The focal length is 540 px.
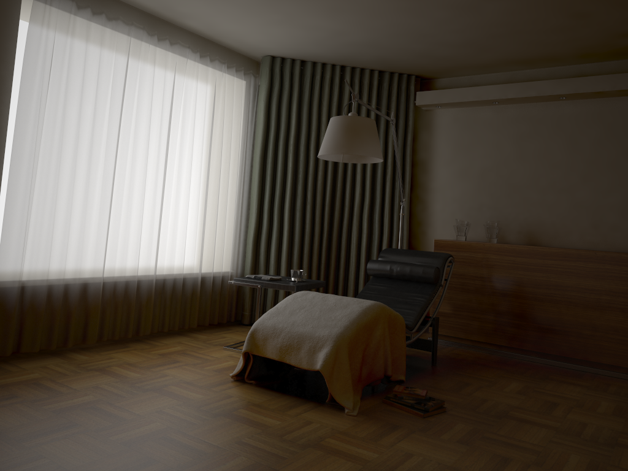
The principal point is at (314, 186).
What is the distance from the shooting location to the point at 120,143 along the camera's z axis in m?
3.88

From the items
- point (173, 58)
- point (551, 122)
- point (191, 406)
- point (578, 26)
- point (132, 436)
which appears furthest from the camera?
point (551, 122)

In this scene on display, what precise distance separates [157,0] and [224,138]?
130 cm

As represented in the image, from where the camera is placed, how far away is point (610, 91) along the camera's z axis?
4.30m

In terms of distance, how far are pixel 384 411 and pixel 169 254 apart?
85.4 inches

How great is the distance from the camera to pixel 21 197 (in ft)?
10.8

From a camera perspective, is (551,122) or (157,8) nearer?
(157,8)

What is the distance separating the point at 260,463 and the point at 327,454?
0.97 ft

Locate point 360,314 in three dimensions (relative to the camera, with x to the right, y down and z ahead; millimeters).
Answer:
(266, 722, 3067)

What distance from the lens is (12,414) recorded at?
2.44 m

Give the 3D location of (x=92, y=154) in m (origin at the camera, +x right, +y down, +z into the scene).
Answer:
(-1.50, -0.22, 3.66)

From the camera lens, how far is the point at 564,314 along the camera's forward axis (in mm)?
4125

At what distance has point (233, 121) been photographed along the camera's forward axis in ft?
15.9

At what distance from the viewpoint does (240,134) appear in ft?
15.9

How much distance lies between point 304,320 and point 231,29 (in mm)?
2494

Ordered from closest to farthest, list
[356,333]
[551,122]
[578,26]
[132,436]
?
[132,436]
[356,333]
[578,26]
[551,122]

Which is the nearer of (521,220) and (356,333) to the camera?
(356,333)

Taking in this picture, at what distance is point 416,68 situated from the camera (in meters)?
5.09

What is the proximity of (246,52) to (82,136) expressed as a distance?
1846 mm

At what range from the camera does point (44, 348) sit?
344 centimetres

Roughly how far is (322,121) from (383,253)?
1.42 metres

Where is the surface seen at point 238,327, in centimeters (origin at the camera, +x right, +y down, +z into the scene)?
(-67, 124, 479)

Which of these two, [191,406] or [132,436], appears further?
[191,406]
